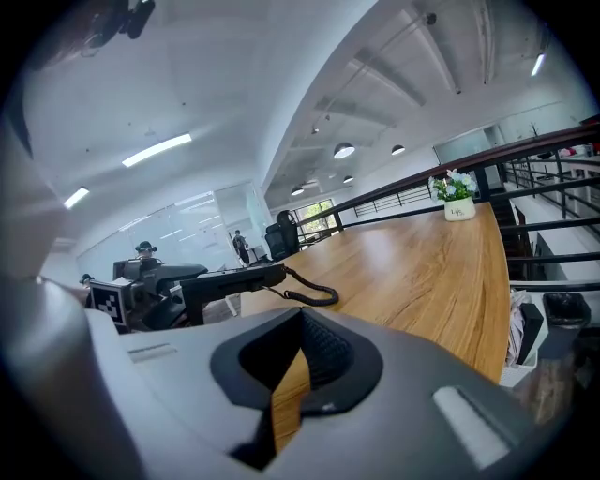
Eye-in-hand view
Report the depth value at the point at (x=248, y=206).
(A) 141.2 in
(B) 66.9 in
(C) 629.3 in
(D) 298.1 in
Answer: (A)
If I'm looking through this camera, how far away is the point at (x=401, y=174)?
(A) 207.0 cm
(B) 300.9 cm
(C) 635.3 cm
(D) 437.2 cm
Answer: (D)
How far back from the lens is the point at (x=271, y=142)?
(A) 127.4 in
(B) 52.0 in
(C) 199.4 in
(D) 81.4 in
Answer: (D)
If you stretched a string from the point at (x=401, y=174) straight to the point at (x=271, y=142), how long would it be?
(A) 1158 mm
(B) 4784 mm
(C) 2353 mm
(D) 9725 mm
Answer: (B)
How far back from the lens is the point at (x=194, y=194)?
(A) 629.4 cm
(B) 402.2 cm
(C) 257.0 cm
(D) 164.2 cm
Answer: (C)
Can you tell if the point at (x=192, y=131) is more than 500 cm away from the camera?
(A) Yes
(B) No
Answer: (B)
